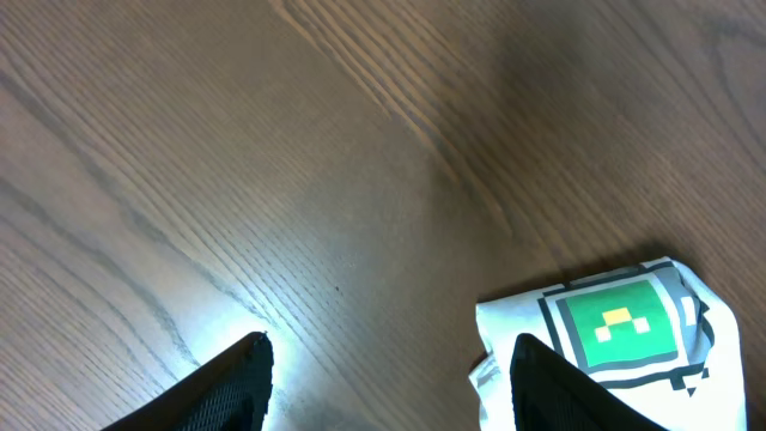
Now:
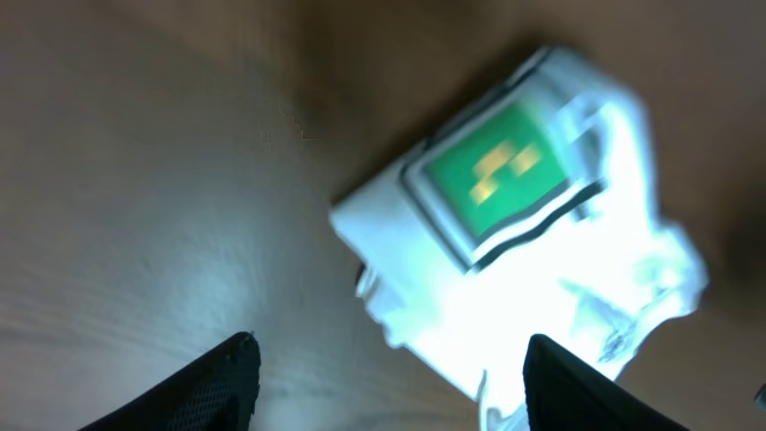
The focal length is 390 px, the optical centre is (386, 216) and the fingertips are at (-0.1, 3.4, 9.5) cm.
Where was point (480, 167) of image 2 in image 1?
[606, 316]
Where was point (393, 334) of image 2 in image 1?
[486, 417]
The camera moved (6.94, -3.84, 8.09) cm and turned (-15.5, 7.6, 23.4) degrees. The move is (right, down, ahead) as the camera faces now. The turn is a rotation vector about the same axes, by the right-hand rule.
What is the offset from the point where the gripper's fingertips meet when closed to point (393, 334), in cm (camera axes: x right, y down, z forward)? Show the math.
Same point in image 1: (486, 417)
Lens distortion: small
Without the rotation = (486, 417) rotated by (15.5, -7.6, -23.4) degrees = (471, 257)
Shift in x = 471 - 393 = 78 px
Pixels from centre = 471 - 386 = 85 px
Depth = (focal length * move right - pixels from centre * move ahead) / shift = (390 * 6.94 - 85 * 8.09) / 78 = (2706.6 - 687.65) / 78 = 2018.95 / 78 = 25.9 cm
Right of the camera = (x - centre x) * depth / focal length = (393 - 386) * 25.9 / 390 = 0.5 cm
Down from the camera = (y - centre y) * depth / focal length = (334 - 216) * 25.9 / 390 = 7.8 cm
Offset = (right, down, depth) - fingertips = (0.5, 7.8, 25.9) - (-0.1, 3.4, 9.5) = (0.6, 4.4, 16.4) cm
Is that point where the fingertips would close? no
